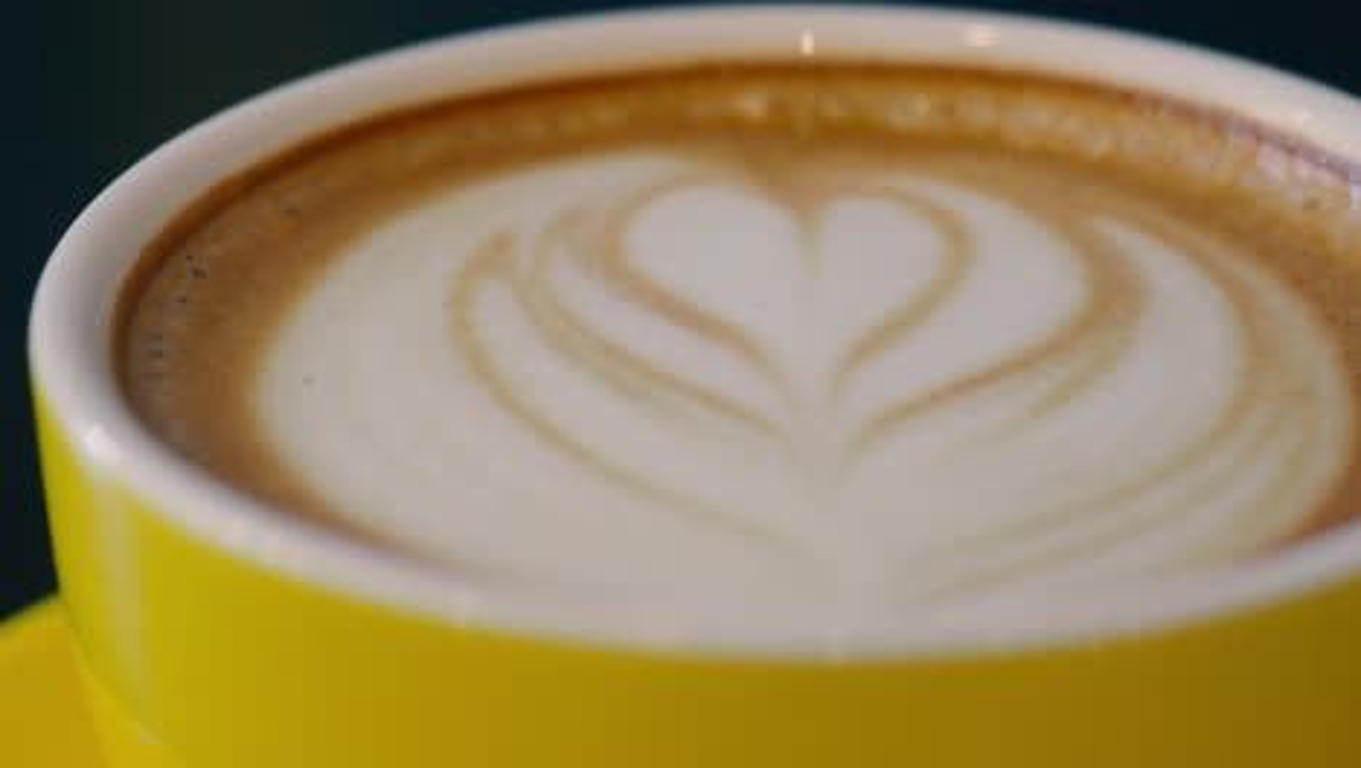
Q: Guess how far pixel [1237, 132] is from the lens. Roughly is fine.
A: The camera is 24 cm from pixel [1237, 132].
Q: What distance separates the creamy foam swirl from the camera? Roughly is fine.
A: That's 20 cm.
Q: which is deeper pixel [548, 504] or pixel [1298, 202]
A: Looks like pixel [1298, 202].
Q: Estimate the camera's range to pixel [847, 88]. Roughly is fine.
A: It's about 25 cm away.
Q: How far would I have to move to get from pixel [548, 504] to the creamy foam swirl @ [807, 397] in a straight line? Roughly is fine.
A: My estimate is 2 cm.
